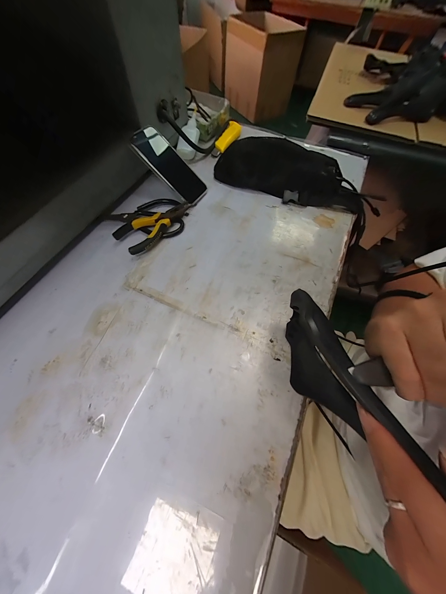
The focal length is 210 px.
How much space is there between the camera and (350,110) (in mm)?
683

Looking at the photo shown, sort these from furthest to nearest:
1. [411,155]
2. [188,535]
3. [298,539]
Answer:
[411,155] > [298,539] > [188,535]

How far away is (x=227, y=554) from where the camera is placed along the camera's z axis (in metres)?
0.217

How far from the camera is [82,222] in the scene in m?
0.409

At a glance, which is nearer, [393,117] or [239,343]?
[239,343]

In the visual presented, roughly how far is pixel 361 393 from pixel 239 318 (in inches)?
7.54

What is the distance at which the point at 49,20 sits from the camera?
0.298 metres

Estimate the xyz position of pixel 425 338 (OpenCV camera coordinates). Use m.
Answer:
(0.146, 0.030, 0.152)

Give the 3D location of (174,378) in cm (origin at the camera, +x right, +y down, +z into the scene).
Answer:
(-6.8, 11.5, 29.5)

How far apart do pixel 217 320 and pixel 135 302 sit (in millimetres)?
141

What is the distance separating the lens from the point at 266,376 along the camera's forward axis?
29.9cm

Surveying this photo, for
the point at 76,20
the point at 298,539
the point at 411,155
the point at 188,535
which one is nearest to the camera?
the point at 188,535

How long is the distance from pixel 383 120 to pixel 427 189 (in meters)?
0.242

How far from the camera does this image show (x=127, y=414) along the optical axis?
27.4 centimetres

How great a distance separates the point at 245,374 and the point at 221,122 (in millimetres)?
684

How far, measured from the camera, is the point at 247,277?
1.232ft

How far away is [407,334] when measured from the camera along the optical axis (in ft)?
0.523

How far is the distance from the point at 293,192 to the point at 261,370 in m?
0.388

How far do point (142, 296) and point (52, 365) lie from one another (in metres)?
0.154

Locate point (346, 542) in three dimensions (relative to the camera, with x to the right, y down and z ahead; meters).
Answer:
(0.216, 0.429, 0.368)

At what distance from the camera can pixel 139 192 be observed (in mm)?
488

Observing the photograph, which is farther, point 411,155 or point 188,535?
point 411,155

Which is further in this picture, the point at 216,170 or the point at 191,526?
the point at 216,170
